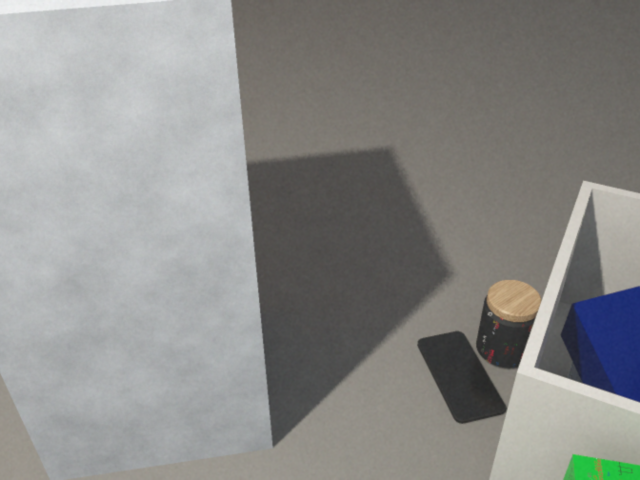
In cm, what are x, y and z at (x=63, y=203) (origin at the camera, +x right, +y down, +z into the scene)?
(-22.8, -3.3, 60.8)

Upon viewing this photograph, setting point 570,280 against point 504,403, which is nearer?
point 504,403

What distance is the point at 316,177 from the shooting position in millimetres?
1374

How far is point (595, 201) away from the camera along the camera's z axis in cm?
96.3

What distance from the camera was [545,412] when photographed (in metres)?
0.720

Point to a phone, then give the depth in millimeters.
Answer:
[461, 377], 968 millimeters

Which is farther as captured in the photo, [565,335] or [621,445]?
[565,335]

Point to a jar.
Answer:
(507, 322)

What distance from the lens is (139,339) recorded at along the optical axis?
0.728m

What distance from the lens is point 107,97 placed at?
0.553 metres

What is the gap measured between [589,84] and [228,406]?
4.167 ft

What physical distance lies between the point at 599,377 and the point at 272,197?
68.9 cm

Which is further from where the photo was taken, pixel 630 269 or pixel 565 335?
pixel 630 269

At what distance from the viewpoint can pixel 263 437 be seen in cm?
87.3

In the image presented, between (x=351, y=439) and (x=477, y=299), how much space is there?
33.3 centimetres

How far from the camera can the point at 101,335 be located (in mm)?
715

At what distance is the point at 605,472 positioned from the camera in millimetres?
655

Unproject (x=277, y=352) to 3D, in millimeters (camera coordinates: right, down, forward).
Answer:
(-63, 167, 1017)

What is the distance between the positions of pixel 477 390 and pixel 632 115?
0.904 meters
